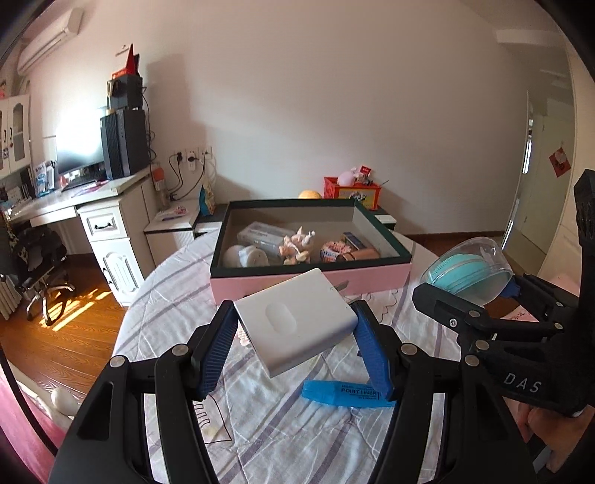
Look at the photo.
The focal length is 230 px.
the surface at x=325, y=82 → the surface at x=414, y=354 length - 155 centimeters
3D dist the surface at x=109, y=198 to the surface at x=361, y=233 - 107 centimeters
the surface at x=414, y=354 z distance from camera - 7 centimeters
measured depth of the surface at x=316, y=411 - 17 centimeters
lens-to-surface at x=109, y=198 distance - 80 centimeters
